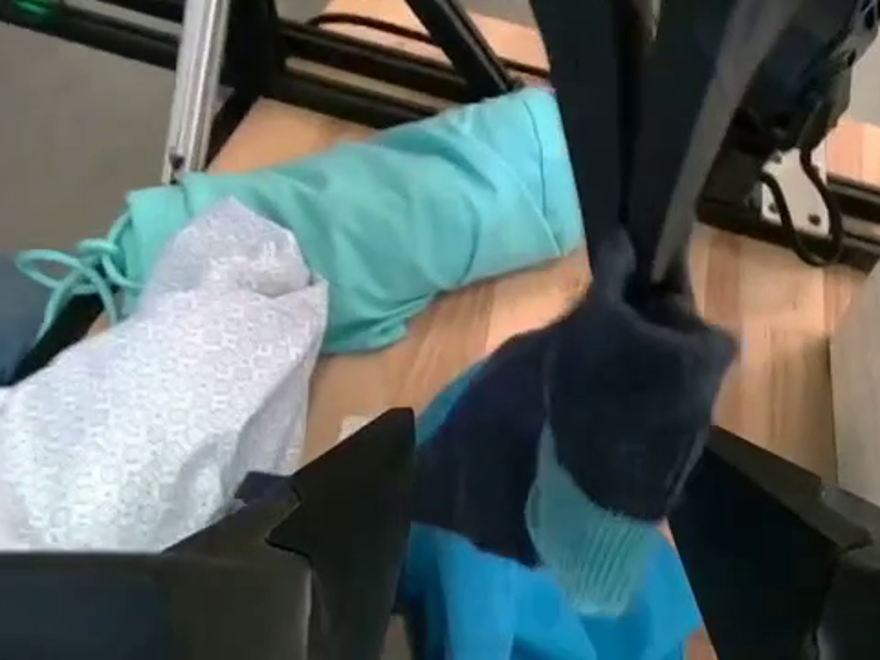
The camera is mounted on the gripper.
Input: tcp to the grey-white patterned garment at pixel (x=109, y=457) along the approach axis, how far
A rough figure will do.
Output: That'd be 11 centimetres.
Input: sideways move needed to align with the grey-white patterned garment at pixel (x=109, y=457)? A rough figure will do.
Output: Roughly 16 centimetres to the left.
